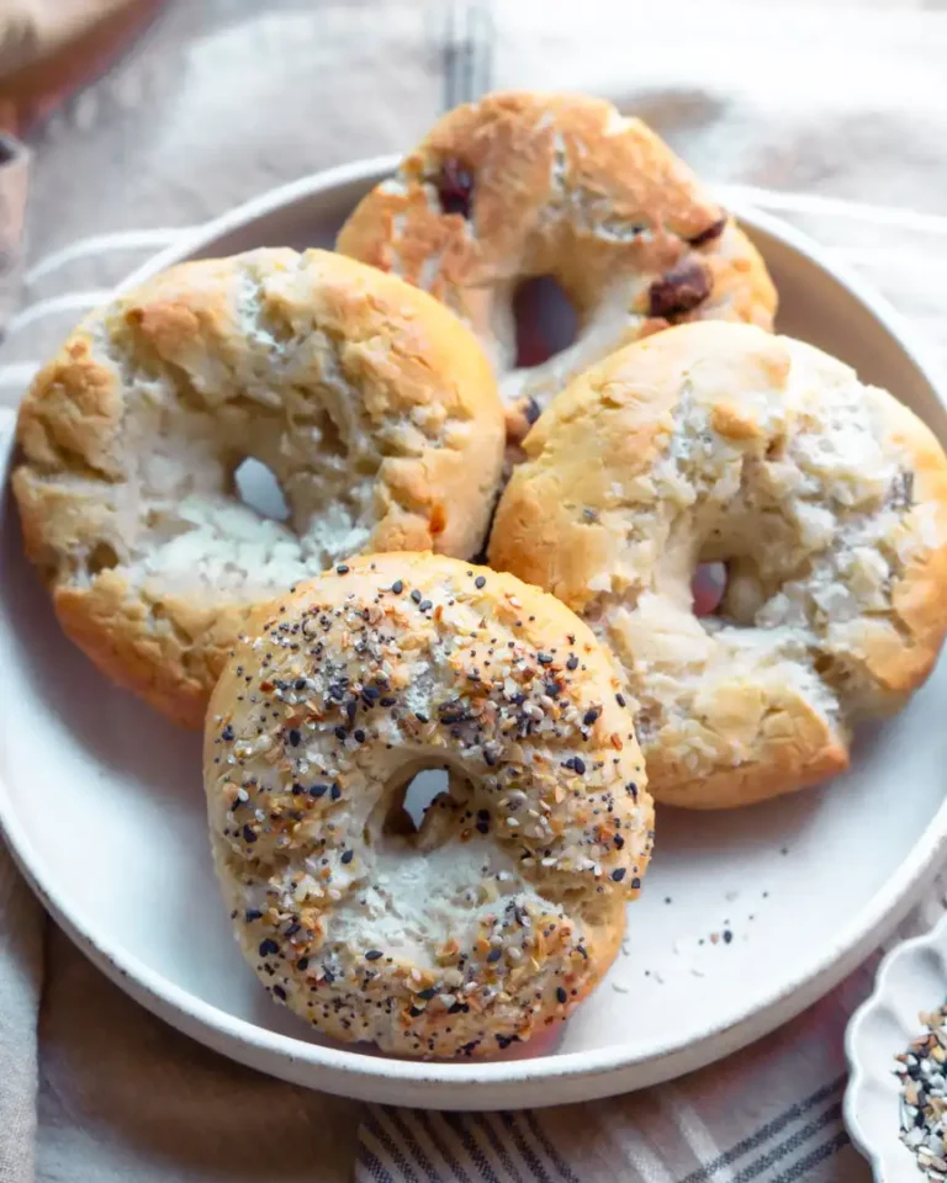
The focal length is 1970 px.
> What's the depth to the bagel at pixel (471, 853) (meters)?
The range from the camera to the bagel at pixel (471, 853) is 0.398 m.
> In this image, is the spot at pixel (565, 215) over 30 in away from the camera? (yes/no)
no
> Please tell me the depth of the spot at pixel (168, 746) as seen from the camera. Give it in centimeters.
The spot at pixel (168, 746) lies at roughly 44.9 cm from the camera.
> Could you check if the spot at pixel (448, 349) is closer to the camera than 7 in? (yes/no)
no
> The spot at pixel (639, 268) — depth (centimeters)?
From the lens, the spot at pixel (639, 268) is about 45.0 cm away.
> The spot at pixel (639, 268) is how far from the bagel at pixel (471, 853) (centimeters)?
Going straight from the bagel at pixel (471, 853) to the spot at pixel (639, 268) covers 14.2 cm.
